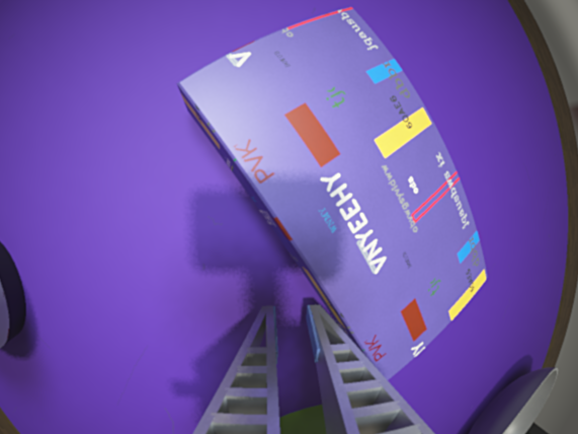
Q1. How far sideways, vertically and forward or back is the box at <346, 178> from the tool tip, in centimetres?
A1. right 1.5 centimetres / up 5.1 centimetres / back 0.2 centimetres

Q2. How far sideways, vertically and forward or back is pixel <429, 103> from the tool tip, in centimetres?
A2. right 7.7 centimetres / up 9.0 centimetres / forward 4.5 centimetres

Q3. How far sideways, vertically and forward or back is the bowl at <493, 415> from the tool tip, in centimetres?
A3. right 21.0 centimetres / down 14.1 centimetres / back 1.6 centimetres

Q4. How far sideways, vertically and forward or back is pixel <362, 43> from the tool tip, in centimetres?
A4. right 2.5 centimetres / up 10.1 centimetres / forward 1.2 centimetres

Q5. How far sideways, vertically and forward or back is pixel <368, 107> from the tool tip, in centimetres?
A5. right 2.4 centimetres / up 7.5 centimetres / forward 0.5 centimetres

